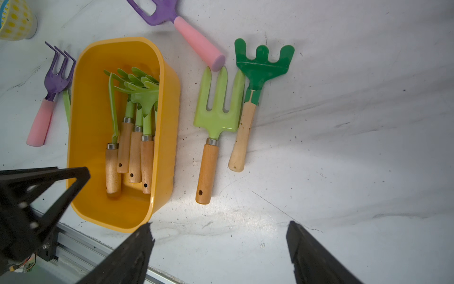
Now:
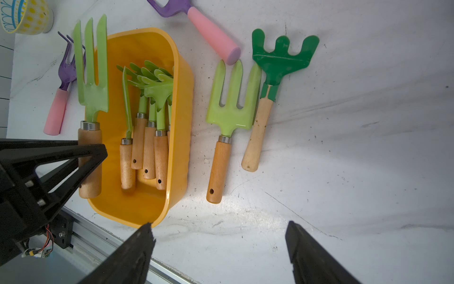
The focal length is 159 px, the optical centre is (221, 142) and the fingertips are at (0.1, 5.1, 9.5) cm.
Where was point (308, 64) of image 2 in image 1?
[287, 70]
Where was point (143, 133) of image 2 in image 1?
[129, 138]
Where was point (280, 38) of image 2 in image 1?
[260, 47]
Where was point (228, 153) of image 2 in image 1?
[216, 155]
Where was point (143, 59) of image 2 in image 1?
[131, 66]
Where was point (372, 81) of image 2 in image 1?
[343, 85]
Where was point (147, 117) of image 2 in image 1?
[134, 121]
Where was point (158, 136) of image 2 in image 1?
[144, 141]
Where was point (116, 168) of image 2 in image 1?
[101, 172]
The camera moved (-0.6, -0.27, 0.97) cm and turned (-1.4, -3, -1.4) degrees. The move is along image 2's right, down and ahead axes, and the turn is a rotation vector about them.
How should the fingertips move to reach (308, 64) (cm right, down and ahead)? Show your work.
Match in image 1: (287, 70)
Lens distortion: small
Without the rotation = (287, 70) rotated by (1.4, 3, 1.4) degrees = (300, 65)
Parallax in x = 300 - 308 = -8 px, too small to triangulate
Depth by eye ~ 19.2 cm
Right of the camera ~ 10.5 cm
Down from the camera ~ -8.7 cm
Offset = (right, down, depth) - fingertips = (10.5, -8.7, 19.2) - (0.1, 5.1, 9.5) = (10.4, -13.8, 9.7) cm
Would the fingertips close on that exact spot? no
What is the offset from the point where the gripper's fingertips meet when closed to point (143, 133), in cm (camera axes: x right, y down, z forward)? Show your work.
Match in image 1: (129, 138)
Lens distortion: small
Without the rotation = (129, 138) rotated by (1.4, 3, 1.4) degrees = (140, 132)
Parallax in x = 140 - 143 = -3 px, too small to triangulate
Depth by eye ~ 26.3 cm
Right of the camera ~ -13.0 cm
Down from the camera ~ -1.3 cm
Offset = (right, down, depth) - fingertips = (-13.0, -1.3, 26.3) - (0.1, 5.1, 9.5) = (-13.1, -6.4, 16.8) cm
Would the fingertips close on that exact spot? no
